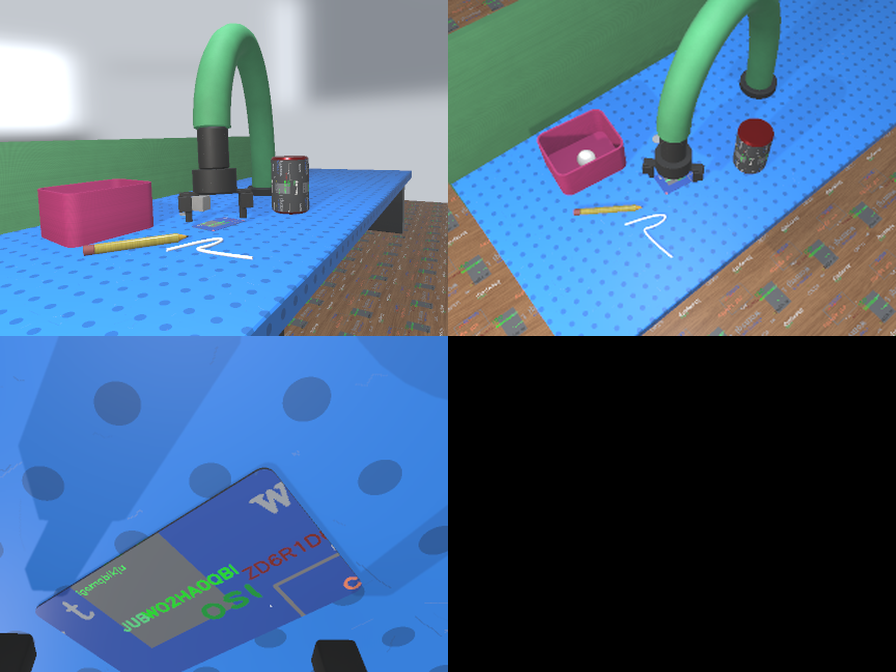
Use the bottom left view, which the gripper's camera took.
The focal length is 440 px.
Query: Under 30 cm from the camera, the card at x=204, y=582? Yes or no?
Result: yes
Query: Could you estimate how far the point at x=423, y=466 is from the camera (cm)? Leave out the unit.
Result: 11.2
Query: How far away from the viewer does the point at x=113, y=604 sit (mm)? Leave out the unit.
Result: 132
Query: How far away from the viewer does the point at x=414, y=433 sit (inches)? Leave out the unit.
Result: 4.2
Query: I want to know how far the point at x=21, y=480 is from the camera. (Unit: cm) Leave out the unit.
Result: 10.4
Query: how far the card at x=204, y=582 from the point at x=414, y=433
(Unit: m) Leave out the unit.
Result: 0.067
